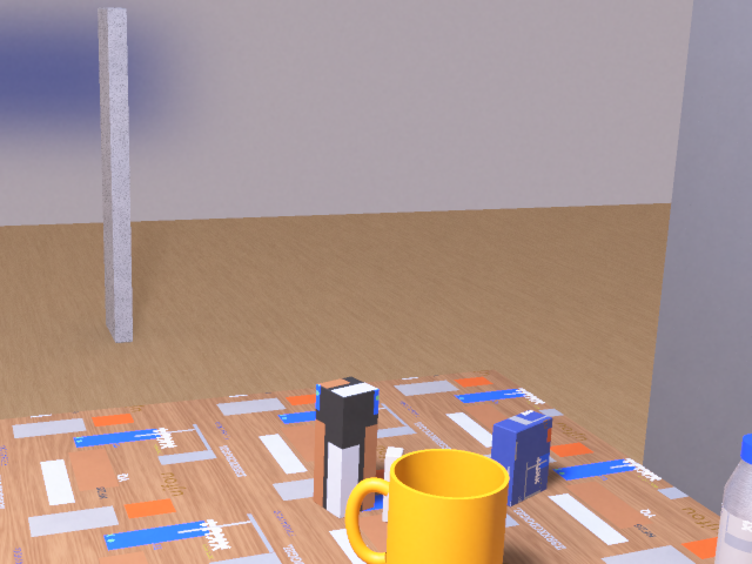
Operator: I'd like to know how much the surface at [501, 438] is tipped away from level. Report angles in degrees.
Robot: 90 degrees.
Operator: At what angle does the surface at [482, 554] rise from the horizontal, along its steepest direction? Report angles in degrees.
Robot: 90 degrees.
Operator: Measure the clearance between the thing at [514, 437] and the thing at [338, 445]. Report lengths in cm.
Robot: 10.2 cm.
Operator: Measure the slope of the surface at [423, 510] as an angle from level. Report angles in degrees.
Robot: 90 degrees.
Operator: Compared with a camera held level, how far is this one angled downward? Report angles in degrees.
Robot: 14 degrees.
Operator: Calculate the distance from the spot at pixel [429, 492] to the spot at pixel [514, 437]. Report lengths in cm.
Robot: 13.5 cm.
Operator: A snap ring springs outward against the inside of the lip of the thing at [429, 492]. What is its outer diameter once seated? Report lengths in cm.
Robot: 7.6 cm.
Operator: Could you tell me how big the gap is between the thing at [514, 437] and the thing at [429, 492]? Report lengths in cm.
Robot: 12.1 cm.
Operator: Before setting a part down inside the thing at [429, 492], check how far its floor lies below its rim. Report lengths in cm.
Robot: 9.3 cm.
